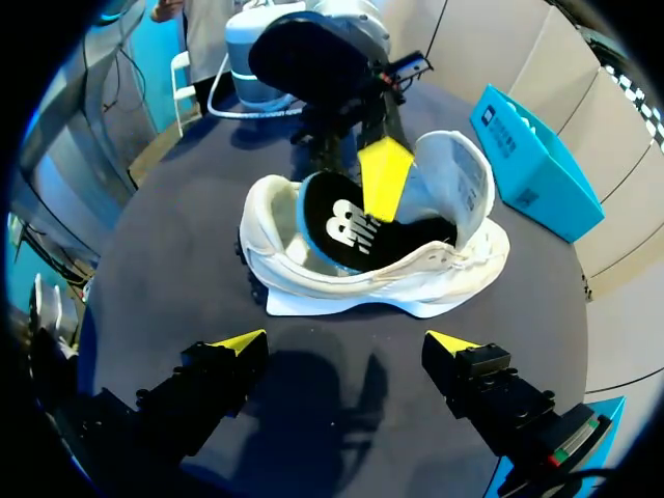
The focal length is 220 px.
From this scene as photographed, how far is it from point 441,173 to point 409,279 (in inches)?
2.98

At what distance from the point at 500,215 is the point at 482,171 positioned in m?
0.297

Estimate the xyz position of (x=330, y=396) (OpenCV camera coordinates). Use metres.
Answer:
(-0.015, 0.131, 0.172)

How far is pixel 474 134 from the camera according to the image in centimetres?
43.9

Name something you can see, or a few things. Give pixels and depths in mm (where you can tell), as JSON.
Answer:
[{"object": "black insole", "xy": [343, 230]}, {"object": "shoe", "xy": [362, 285], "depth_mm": 134}]

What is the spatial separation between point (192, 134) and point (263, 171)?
22.2 centimetres

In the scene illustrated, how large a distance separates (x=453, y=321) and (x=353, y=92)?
0.796ft

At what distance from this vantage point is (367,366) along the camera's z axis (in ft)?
0.620

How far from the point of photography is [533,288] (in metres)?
0.258

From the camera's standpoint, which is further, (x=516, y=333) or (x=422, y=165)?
(x=516, y=333)

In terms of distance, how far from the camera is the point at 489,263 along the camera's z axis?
0.627 feet

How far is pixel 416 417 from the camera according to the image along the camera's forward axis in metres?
0.169

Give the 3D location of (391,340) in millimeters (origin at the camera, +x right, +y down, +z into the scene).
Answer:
(45, 85, 203)

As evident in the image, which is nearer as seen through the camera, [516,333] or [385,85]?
[385,85]

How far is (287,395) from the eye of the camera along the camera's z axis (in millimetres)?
166

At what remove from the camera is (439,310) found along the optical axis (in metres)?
0.210

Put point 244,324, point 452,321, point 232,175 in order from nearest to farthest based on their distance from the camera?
1. point 244,324
2. point 452,321
3. point 232,175

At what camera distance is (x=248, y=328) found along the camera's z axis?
188 millimetres
